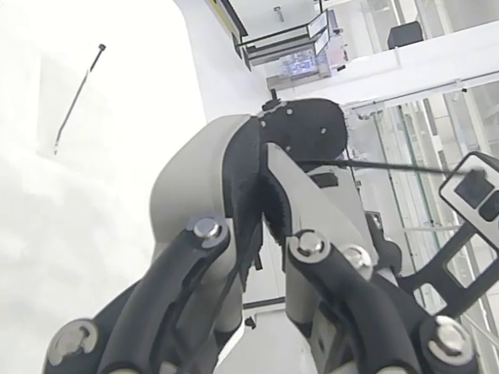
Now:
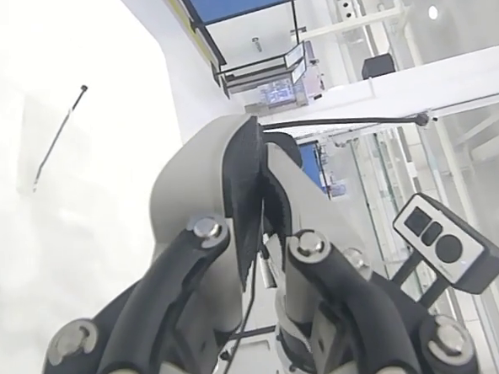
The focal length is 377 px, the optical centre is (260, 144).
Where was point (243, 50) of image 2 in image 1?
[264, 21]
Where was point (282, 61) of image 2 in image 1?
[305, 31]
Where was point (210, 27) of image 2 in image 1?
out of view
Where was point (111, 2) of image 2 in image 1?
out of view
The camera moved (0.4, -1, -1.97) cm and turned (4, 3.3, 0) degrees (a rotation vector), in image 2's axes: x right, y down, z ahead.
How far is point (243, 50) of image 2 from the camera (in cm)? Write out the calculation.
In image 1: (264, 21)
Lens distortion: small
Without the rotation = (264, 21) rotated by (-4, -3.3, 0) degrees = (242, 49)
Parallax in x = 242 - 243 = -1 px, too small to triangulate
Depth by eye ≈ 381.5 cm
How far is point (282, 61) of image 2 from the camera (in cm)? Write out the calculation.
In image 1: (305, 31)
Lens distortion: small
Without the rotation = (305, 31) rotated by (-4, -3.3, 0) degrees = (282, 60)
Parallax in y = 60 - 61 = -1 px, too small to triangulate
Depth by eye ≈ 400.3 cm
